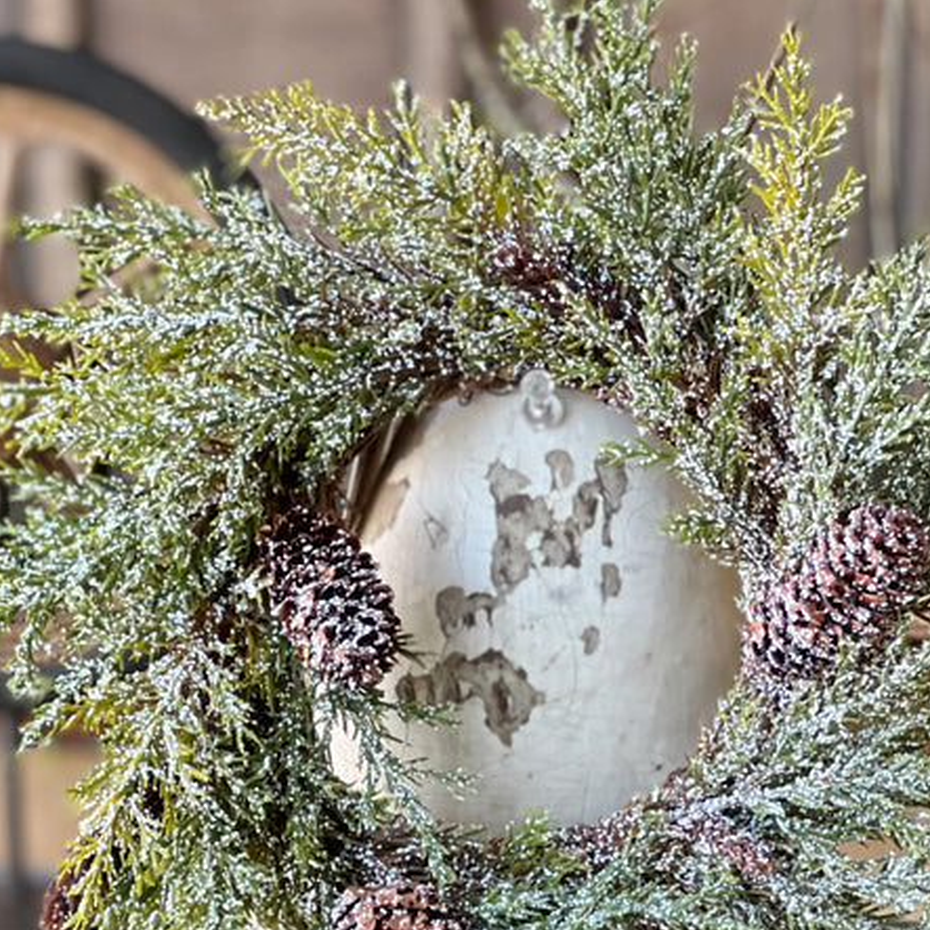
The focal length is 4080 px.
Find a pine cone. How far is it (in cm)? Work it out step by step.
Pixel: (836, 597)
Edge pixels: (746, 679), (918, 521)
Size in the image = √((918 − 746)² + (679 − 521)²) = 234 px
Real size ≈ 5.2 cm
Depth = focal length × real size / size in the image = 4080 × 5.2 / 234 = 90.7 cm
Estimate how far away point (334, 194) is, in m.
0.960
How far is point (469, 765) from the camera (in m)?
0.968
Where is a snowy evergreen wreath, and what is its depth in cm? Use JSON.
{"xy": [301, 622], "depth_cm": 92.3}
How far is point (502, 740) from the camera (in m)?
0.966
